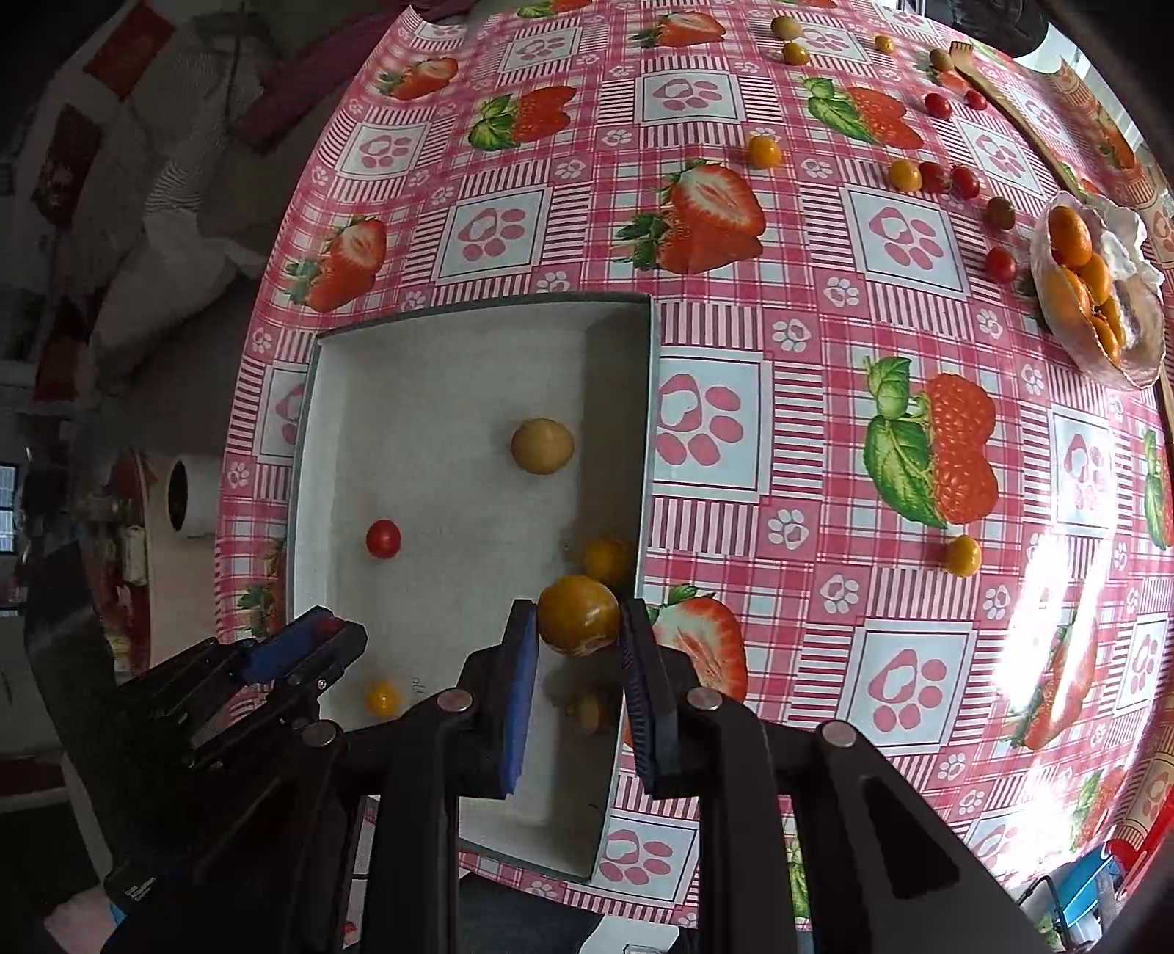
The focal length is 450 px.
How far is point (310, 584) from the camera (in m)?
0.252
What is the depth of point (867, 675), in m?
0.172
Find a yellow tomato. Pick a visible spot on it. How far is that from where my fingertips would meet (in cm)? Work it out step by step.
Where the fingertips would meet: at (579, 625), depth ≈ 12.9 cm
Yellow tomato: at (578, 615), depth ≈ 11.0 cm
Ahead = object depth - fingertip depth = 11.0 - 12.9 = -1.9 cm
Right of the fingertips ≈ 0.0 cm
Down from the fingertips ≈ -0.8 cm
Straight-line distance = √(ahead² + right² + down²) = √((-1.9)² + 0.0² + (-0.8)²) = 2.1 cm
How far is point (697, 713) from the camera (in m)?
0.072
